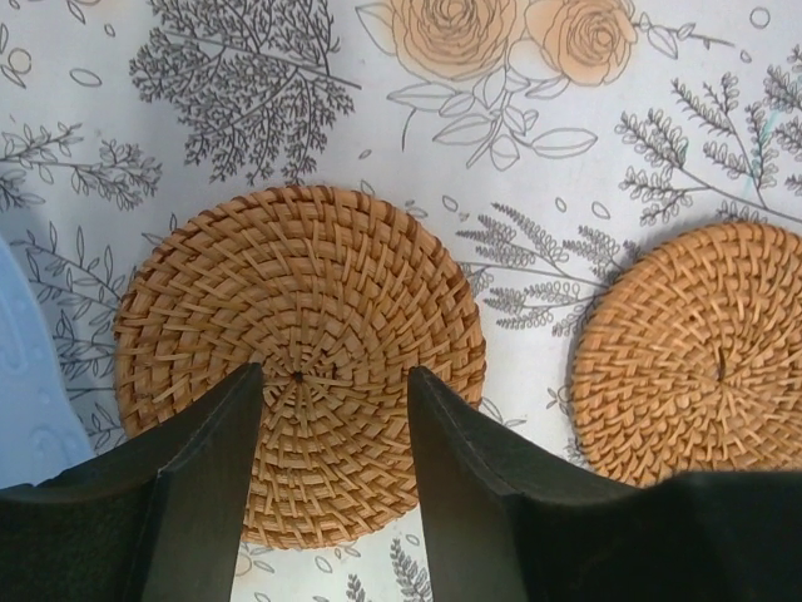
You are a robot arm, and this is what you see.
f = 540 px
Exercise: find the lateral displacement from the fingertips to the coaster located at 298,275. I need it in cm. No need to be exact.
=> left 1
Give me the depth of the coaster located at 298,275. I need it in cm. No need to be exact. Number only.
=> 15
